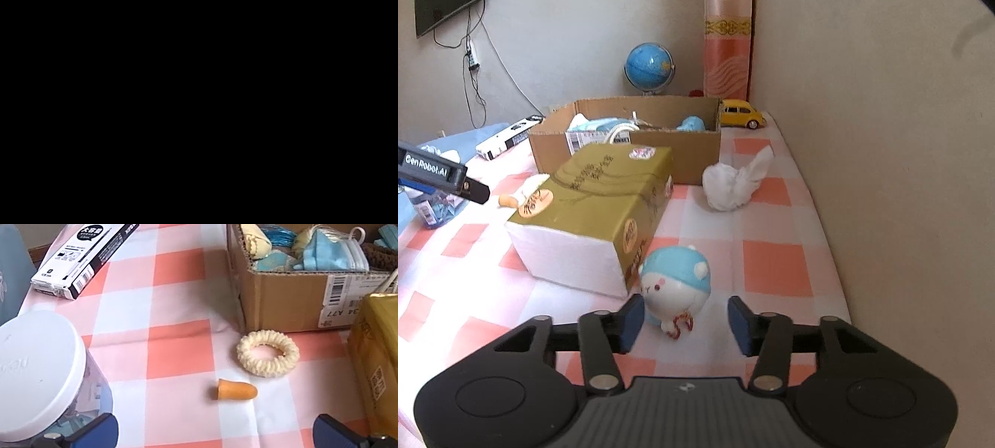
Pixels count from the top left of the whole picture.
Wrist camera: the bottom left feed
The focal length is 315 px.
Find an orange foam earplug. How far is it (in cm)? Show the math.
Pixel: (233, 390)
Endpoints: (216, 389), (257, 395)
Span in pixels = √((257 − 216)² + (395 − 389)²) = 41 px
Physical span ≈ 3.1 cm
Distance = focal length × physical span ÷ span in pixels = 315 × 3.1 ÷ 41 = 23.8 cm
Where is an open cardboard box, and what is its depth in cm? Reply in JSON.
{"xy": [345, 295], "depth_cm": 22.9}
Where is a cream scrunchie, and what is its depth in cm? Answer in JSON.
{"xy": [267, 353], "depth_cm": 25.3}
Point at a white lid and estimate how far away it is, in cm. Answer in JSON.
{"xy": [25, 375], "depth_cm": 17.3}
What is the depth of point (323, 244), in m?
0.247
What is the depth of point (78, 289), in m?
0.317
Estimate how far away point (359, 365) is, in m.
0.225
